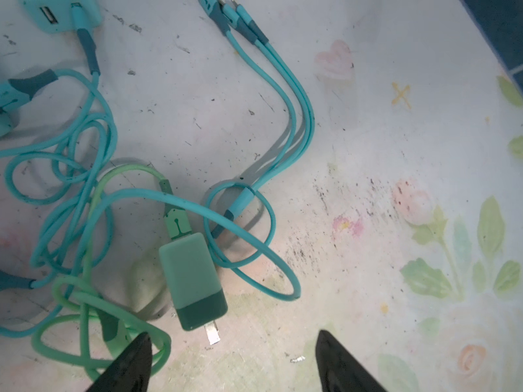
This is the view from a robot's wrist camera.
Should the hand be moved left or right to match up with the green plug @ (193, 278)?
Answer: Left, no doubt.
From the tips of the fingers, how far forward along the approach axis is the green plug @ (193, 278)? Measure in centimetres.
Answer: Estimated 3.0cm.
